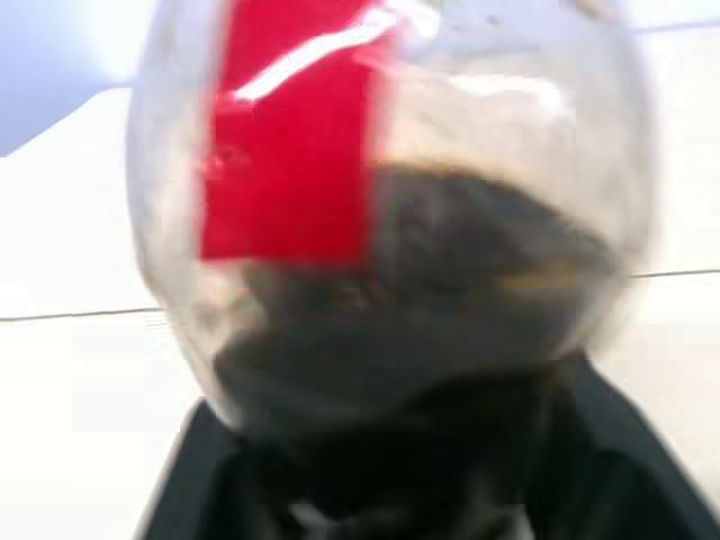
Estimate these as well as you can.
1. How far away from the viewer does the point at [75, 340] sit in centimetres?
19.1 cm
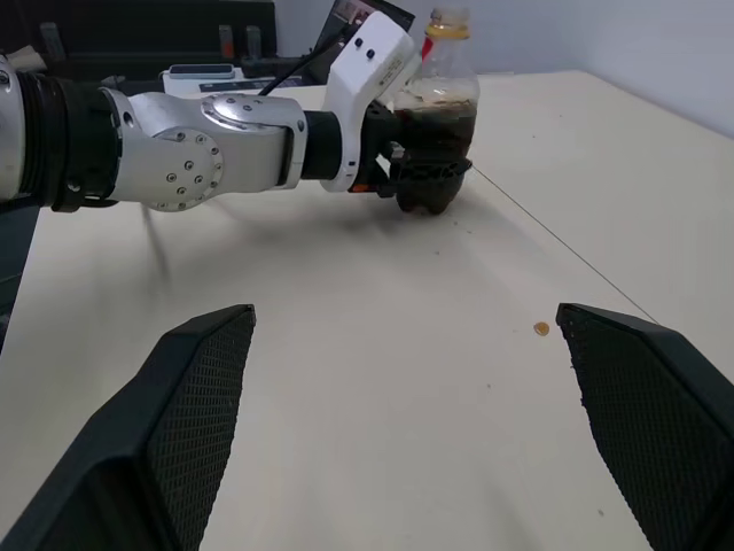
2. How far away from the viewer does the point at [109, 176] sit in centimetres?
24.6 cm
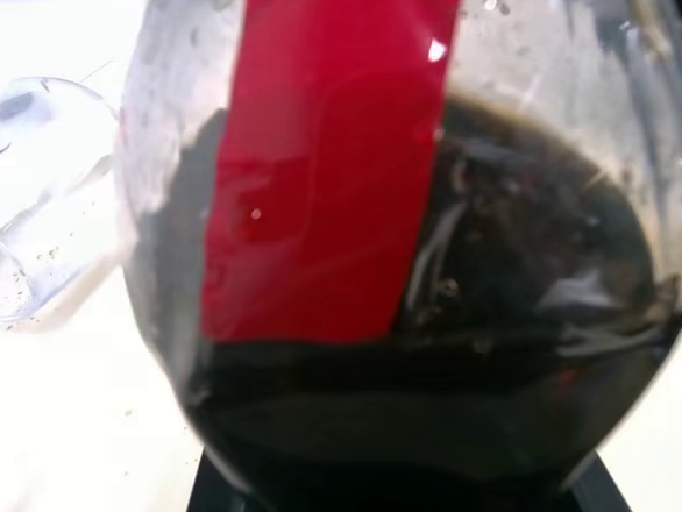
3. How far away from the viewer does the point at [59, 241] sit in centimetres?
23.8 cm
